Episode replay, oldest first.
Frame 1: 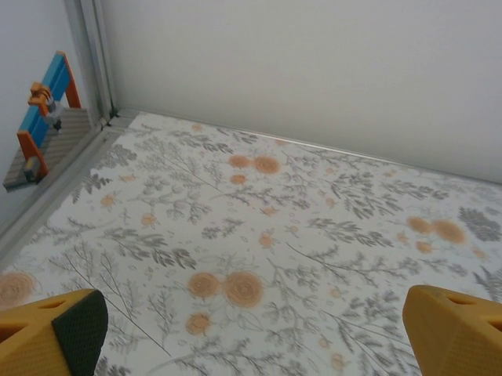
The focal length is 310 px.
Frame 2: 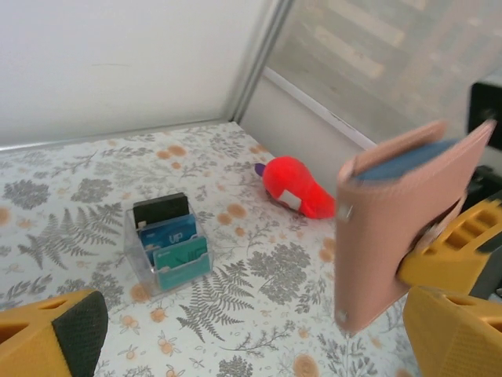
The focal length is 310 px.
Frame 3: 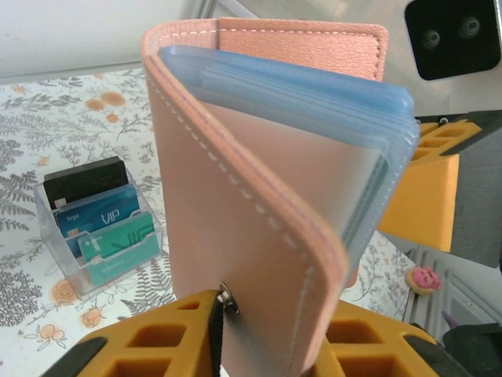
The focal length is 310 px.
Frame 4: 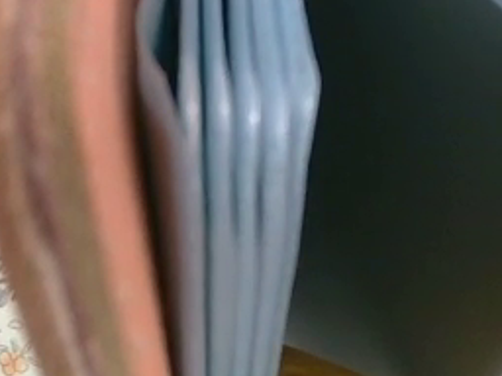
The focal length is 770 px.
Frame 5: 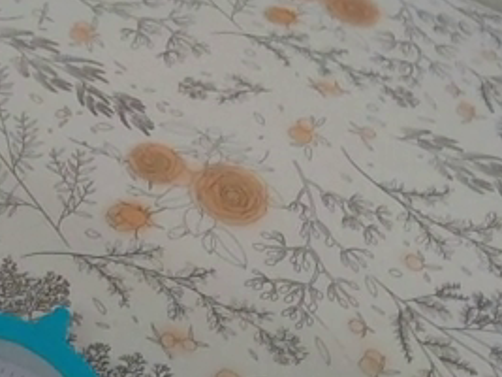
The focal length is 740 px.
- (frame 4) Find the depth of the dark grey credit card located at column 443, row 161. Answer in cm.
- approx. 7.4 cm
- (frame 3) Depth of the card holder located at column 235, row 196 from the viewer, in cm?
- approx. 6.0 cm
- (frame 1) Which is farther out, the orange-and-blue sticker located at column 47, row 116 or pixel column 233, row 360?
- the orange-and-blue sticker located at column 47, row 116
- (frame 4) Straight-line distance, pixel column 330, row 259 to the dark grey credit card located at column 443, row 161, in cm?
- approx. 1.9 cm
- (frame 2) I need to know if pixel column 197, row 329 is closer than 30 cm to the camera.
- no
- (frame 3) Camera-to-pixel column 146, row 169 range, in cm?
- approx. 48.4 cm
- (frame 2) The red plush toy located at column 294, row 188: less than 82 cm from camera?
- yes
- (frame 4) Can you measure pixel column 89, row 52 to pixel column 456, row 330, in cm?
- approx. 5.1 cm
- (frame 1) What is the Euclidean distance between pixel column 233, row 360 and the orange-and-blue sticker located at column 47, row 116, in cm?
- approx. 40.5 cm
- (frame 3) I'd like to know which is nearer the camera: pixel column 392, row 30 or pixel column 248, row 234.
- pixel column 248, row 234
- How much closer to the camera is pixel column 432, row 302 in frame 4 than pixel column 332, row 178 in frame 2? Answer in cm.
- 80.0 cm
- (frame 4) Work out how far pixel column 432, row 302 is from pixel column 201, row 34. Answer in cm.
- approx. 4.2 cm
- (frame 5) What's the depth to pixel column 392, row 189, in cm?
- approx. 41.6 cm
